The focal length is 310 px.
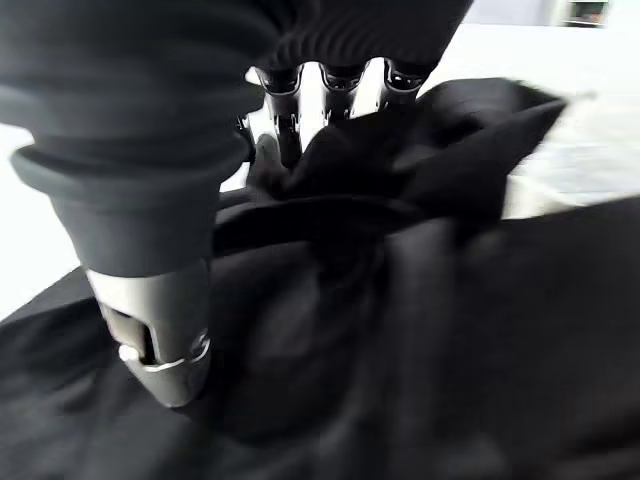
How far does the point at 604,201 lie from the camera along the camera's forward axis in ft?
0.351

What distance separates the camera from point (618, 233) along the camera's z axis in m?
0.098

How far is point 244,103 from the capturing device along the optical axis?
0.058 m

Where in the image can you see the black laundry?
(399, 260)

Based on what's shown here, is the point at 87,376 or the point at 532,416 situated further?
the point at 87,376

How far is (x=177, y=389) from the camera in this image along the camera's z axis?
3.22 inches

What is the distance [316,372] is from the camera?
3.67 inches

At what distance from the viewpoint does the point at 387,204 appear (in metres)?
0.127

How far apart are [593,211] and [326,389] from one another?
106mm

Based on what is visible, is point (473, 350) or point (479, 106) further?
point (479, 106)

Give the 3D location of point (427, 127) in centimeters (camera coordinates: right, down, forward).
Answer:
(4.8, -4.9, 12.3)

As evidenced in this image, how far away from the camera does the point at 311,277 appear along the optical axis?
11.5 cm

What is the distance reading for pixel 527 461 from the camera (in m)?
0.073

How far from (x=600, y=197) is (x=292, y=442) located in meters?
0.177

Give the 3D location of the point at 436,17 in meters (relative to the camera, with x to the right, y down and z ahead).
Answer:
(0.032, -0.056, 0.075)

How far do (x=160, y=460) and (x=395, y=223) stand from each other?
0.108m

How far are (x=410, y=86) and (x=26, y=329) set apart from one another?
0.530 feet
